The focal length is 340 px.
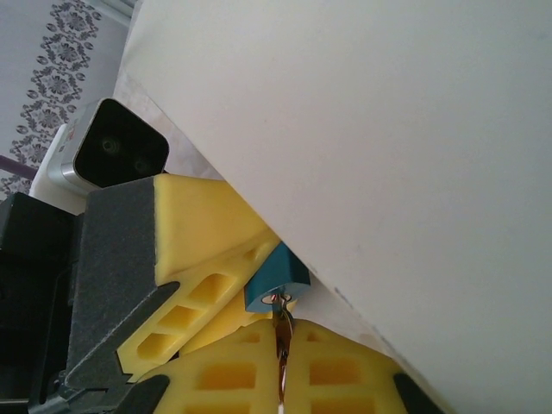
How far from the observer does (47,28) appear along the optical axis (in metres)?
0.549

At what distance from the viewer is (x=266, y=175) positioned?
0.075m

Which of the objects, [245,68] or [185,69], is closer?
[245,68]

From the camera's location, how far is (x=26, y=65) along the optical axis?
1.734ft

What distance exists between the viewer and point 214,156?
91 millimetres

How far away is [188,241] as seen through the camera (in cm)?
8.3

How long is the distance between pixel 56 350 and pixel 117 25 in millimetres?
687

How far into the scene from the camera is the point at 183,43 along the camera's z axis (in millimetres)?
115

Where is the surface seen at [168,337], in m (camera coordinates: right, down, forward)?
(-0.030, 0.036, 0.096)

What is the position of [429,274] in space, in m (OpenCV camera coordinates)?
(0.021, 0.009, 0.045)

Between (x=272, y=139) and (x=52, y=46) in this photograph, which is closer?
(x=272, y=139)

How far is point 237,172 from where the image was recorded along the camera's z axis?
0.270ft

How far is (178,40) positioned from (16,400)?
0.399ft

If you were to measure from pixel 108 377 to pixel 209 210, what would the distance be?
0.051 m

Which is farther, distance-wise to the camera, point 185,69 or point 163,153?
point 163,153

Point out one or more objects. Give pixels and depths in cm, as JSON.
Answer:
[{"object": "key", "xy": [282, 323], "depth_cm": 8.8}, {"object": "blue padlock", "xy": [274, 281], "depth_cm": 9.3}]

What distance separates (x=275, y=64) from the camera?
0.075 meters

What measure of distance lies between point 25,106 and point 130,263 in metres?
0.594
